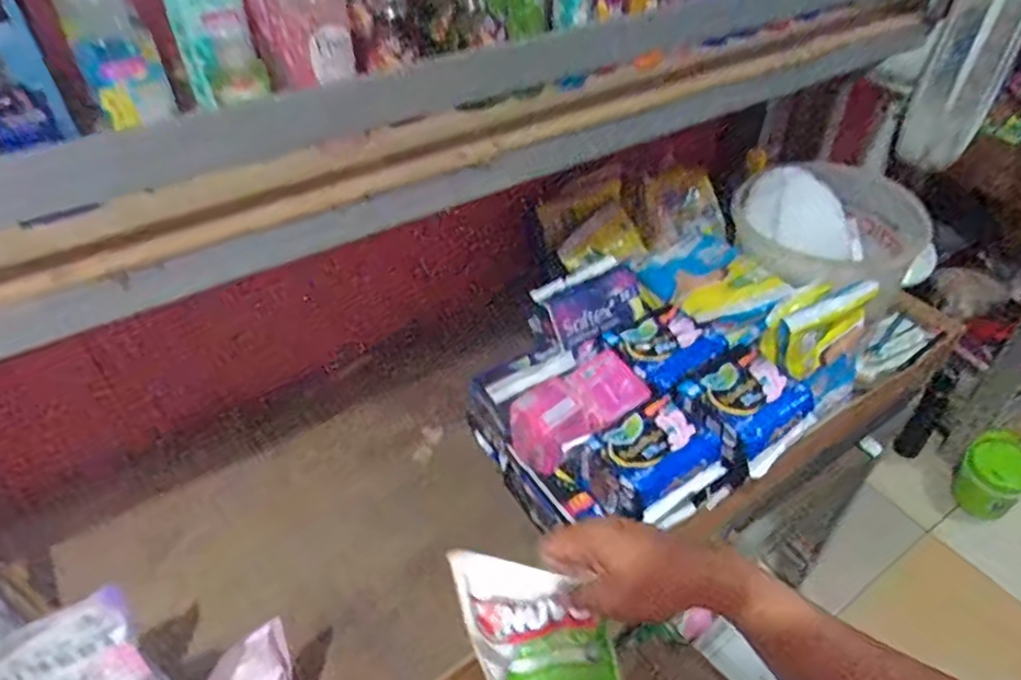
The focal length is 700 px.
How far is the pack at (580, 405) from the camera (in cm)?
80.0
